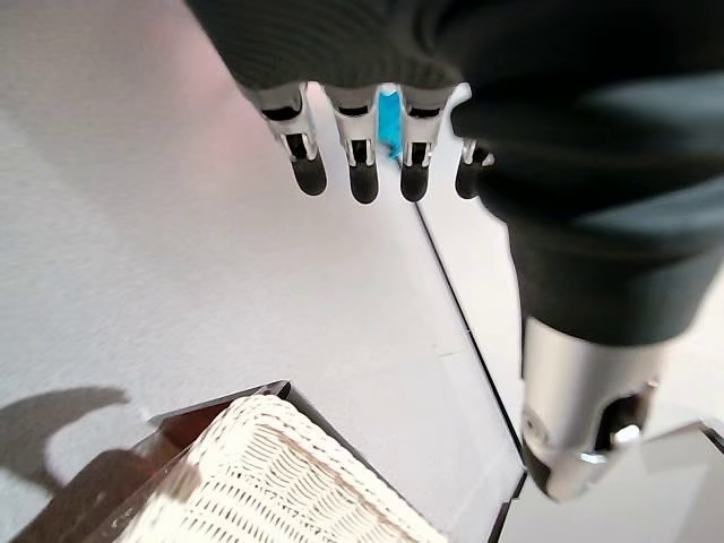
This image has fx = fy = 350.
Tell me the distance from the camera to the point at 468,18. Tell me briefly.
Roughly 0.053 m from the viewpoint.
Which would the camera see as farther away: the point at 253,523 or the point at 306,138? Answer in a sentence.
That's the point at 253,523.
Has the point at 610,264 got more than 0.04 m of space between it and the camera? True or false?
True.
Is the point at 376,16 farther from the camera than the point at 468,319, or is it the other way around? Tell me briefly.
the point at 468,319
How far does the point at 526,266 lie from the point of view of this shot? Tell me briefly.
Estimated at 0.073 m.
